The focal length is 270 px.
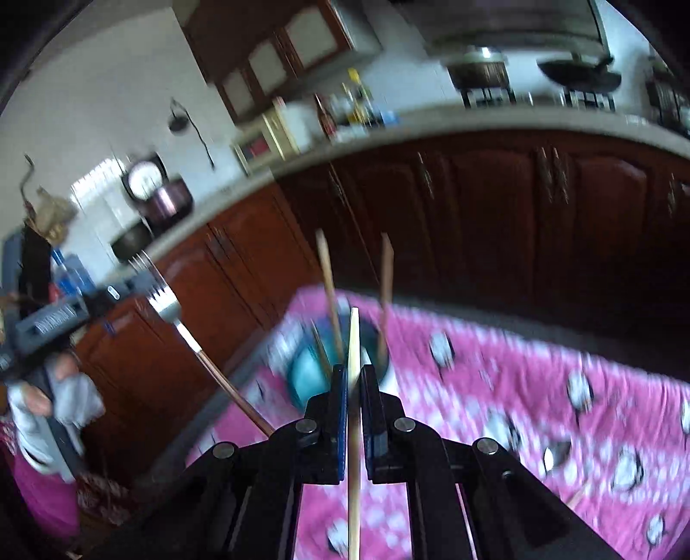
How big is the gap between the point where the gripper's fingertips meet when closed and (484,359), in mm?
233

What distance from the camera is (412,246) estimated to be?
103.5cm

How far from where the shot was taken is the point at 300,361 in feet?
1.016

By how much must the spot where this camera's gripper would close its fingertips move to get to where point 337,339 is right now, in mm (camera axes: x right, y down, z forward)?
(-13, 3, 184)

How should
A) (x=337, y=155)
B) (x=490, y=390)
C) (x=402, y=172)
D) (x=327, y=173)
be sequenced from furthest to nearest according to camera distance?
(x=327, y=173), (x=337, y=155), (x=402, y=172), (x=490, y=390)

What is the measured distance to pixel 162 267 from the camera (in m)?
0.888

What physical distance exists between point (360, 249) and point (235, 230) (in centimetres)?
59.0

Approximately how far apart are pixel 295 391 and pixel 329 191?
985 mm

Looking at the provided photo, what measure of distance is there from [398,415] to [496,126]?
0.784 m

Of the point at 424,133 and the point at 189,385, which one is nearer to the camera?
the point at 424,133

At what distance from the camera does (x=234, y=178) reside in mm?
1520

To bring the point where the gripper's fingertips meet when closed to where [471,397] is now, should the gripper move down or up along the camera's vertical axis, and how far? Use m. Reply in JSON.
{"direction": "down", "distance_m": 0.077}

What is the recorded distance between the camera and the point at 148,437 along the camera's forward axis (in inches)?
34.97

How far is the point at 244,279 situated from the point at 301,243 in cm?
38.8

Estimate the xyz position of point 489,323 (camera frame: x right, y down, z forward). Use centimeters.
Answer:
(59.0, 7.3, 99.4)

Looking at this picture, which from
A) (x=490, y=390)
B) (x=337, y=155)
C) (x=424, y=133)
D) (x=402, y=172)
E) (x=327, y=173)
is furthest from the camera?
(x=327, y=173)

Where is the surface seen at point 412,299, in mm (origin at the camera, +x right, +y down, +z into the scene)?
(313, -31, 1265)

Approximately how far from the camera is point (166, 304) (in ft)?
0.603

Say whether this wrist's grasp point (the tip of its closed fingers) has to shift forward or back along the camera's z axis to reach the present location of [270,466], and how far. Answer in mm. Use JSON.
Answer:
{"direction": "back", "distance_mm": 68}

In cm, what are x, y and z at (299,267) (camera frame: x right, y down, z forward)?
(-26.3, -21.2, 142.7)

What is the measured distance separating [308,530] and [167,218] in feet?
4.011

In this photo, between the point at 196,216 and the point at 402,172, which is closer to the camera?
the point at 402,172

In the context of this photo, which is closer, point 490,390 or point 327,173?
point 490,390

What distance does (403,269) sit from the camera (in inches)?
45.72

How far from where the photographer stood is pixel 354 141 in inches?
32.02

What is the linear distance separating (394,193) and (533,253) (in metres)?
0.538

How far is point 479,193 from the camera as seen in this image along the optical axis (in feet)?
2.319
